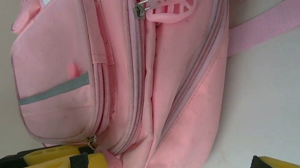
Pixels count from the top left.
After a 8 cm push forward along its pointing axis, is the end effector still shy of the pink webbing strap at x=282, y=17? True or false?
True.
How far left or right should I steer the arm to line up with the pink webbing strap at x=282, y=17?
10.1 cm right.
